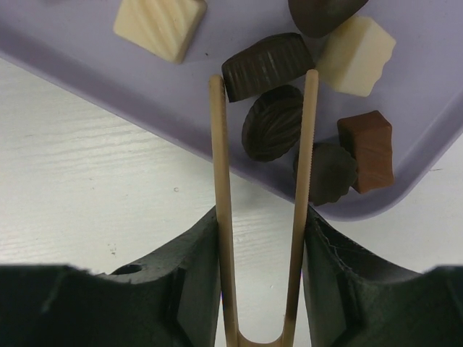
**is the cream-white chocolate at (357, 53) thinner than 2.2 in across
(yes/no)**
Yes.

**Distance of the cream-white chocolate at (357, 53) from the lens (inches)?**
4.4 in.

